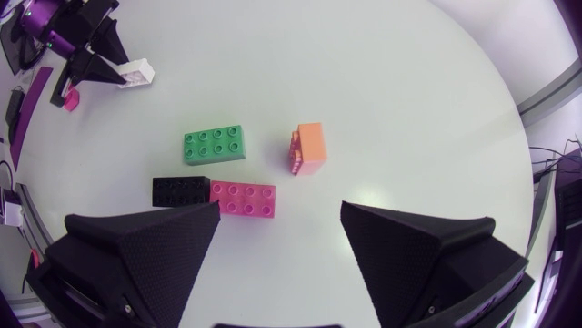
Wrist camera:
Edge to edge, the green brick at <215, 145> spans 35 mm.
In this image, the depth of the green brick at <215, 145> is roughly 200 mm.
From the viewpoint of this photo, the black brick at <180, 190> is 187 mm away.
